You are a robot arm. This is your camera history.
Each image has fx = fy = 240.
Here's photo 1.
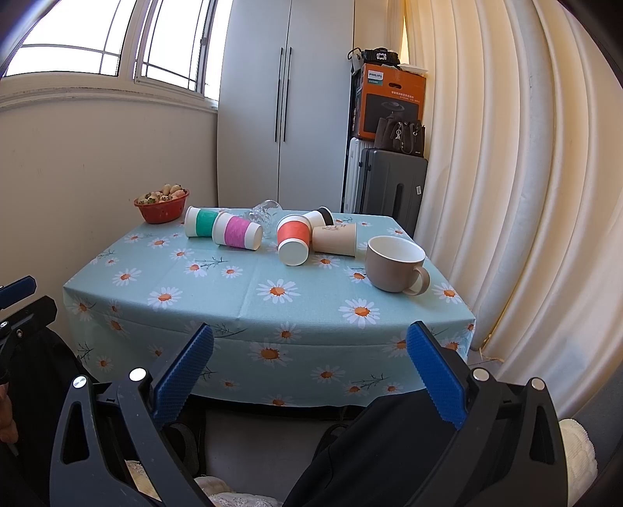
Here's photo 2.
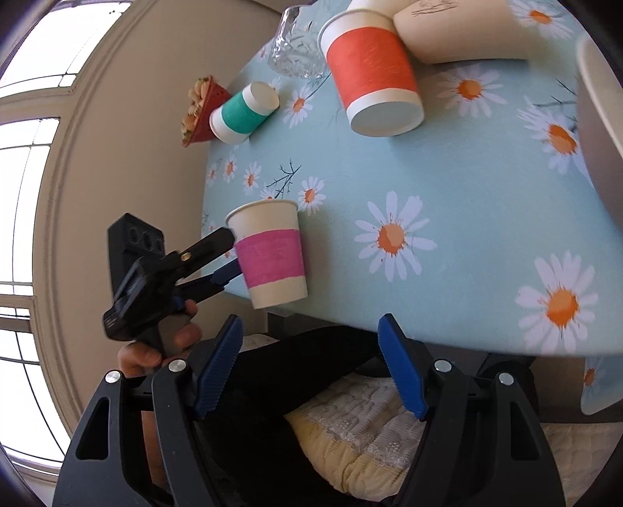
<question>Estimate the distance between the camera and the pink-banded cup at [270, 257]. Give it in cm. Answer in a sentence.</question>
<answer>The depth is 20.3cm.</answer>
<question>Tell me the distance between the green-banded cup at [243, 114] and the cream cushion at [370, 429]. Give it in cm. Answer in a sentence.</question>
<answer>The distance is about 51.5cm.</answer>
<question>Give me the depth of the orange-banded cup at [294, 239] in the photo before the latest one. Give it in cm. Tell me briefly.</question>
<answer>About 41.5cm.</answer>
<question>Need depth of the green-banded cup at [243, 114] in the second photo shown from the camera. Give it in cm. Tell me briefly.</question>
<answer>27.1cm, roughly.</answer>
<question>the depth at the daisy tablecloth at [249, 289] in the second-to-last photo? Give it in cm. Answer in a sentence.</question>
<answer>I'd say 36.6cm.</answer>
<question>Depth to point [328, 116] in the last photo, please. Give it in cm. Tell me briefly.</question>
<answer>Around 21.5cm.</answer>
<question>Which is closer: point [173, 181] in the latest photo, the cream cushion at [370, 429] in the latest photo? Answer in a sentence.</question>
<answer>The cream cushion at [370, 429] in the latest photo is nearer the lens.</answer>
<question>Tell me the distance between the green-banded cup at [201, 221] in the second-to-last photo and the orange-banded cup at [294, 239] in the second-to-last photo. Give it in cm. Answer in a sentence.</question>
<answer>That's roughly 23.5cm.</answer>
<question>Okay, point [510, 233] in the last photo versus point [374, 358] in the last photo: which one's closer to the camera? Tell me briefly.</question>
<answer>Point [510, 233] in the last photo, I think.</answer>
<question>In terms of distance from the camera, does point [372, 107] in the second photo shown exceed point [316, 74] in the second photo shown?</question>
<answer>no</answer>
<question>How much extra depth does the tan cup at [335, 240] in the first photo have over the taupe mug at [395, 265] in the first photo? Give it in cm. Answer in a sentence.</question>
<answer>Depth difference is 12.2cm.</answer>
